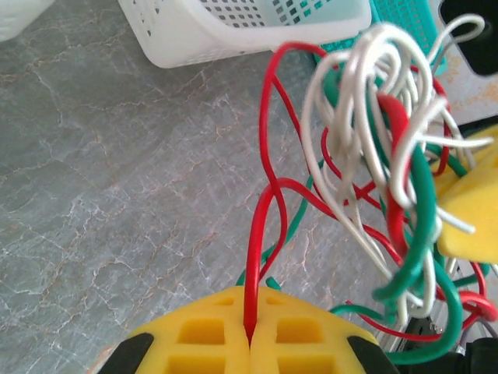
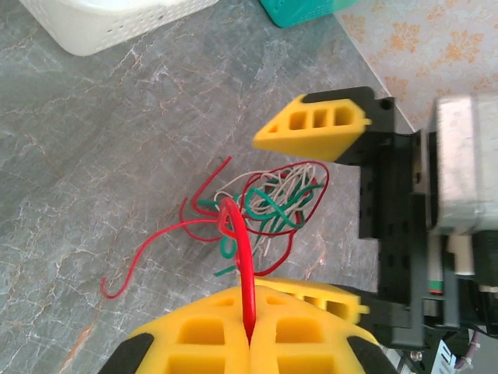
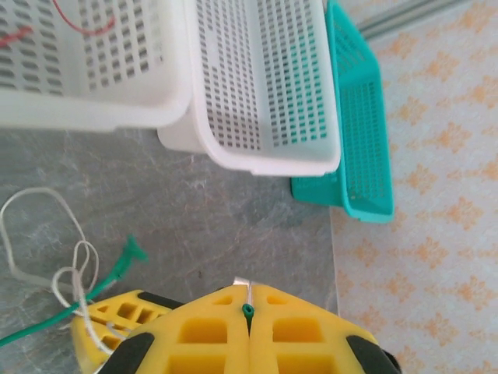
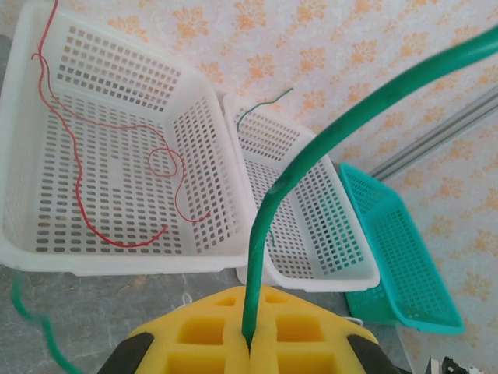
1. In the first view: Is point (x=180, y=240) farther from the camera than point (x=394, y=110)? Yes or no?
yes
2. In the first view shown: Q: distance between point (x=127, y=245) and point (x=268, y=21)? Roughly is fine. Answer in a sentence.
The vector from point (x=127, y=245) to point (x=268, y=21) has a length of 0.31m.
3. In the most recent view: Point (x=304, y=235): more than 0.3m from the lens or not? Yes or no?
yes
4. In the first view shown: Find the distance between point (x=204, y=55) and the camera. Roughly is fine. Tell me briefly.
Point (x=204, y=55) lies at roughly 0.23m from the camera.
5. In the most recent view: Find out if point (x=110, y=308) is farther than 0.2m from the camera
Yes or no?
yes
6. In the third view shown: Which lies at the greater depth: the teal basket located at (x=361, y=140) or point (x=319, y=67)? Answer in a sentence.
Of the teal basket located at (x=361, y=140) and point (x=319, y=67), the camera is farther from the teal basket located at (x=361, y=140).
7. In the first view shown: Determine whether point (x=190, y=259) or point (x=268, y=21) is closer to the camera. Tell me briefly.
Depth-wise, of point (x=190, y=259) and point (x=268, y=21), the nearer is point (x=190, y=259).
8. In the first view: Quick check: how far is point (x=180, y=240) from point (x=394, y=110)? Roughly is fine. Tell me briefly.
distance from point (x=180, y=240) to point (x=394, y=110) is roughly 0.20m
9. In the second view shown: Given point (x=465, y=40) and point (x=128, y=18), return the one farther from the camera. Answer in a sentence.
From the camera's viewpoint, the farther of point (x=465, y=40) and point (x=128, y=18) is point (x=465, y=40).
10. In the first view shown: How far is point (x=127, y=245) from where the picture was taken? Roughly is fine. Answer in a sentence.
By my estimate, point (x=127, y=245) is 0.22m from the camera.
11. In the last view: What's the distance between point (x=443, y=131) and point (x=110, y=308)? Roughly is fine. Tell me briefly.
Going straight from point (x=443, y=131) to point (x=110, y=308) covers 0.79m.
